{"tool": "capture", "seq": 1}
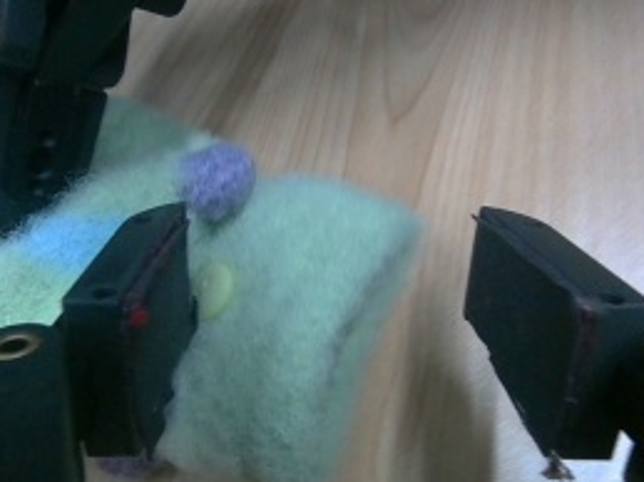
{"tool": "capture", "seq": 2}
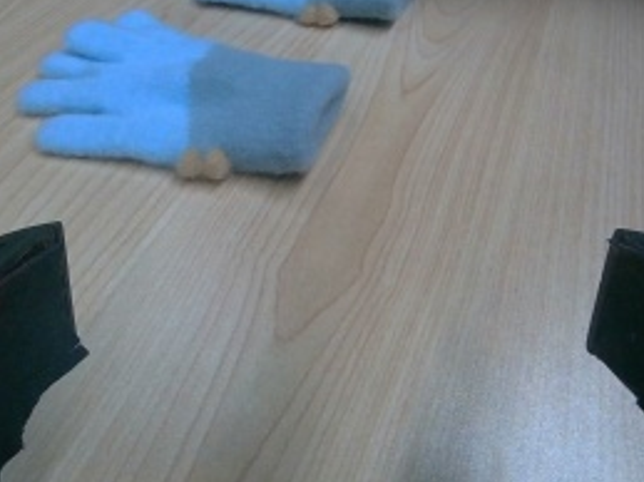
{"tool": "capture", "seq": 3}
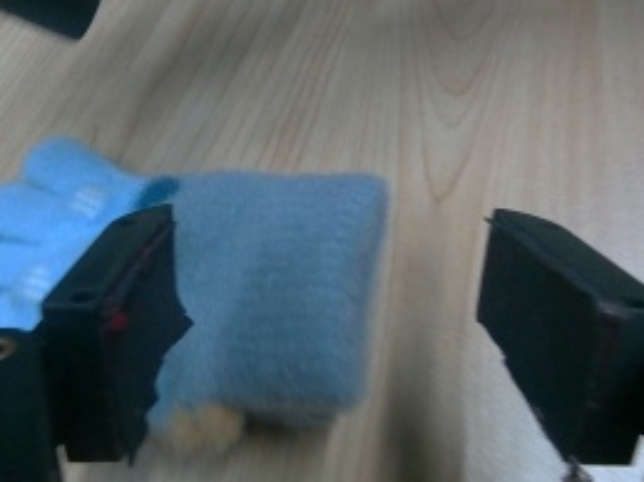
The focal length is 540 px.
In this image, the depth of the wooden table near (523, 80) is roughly 0.187 m.
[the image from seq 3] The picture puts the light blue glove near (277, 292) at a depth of 0.125 m.
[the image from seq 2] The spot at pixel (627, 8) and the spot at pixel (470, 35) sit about 0.093 m from each other.
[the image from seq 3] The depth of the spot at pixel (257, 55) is 0.211 m.
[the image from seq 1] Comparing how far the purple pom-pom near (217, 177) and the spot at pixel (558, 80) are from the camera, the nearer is the purple pom-pom near (217, 177).
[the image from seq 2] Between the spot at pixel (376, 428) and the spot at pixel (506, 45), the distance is 0.200 m.
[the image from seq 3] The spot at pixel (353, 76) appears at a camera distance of 0.199 m.
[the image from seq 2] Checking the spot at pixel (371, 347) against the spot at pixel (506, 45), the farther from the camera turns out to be the spot at pixel (506, 45).
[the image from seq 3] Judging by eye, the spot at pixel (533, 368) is 0.088 m from the camera.
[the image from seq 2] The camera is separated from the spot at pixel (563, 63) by 0.250 m.
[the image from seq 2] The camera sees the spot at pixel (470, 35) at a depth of 0.263 m.
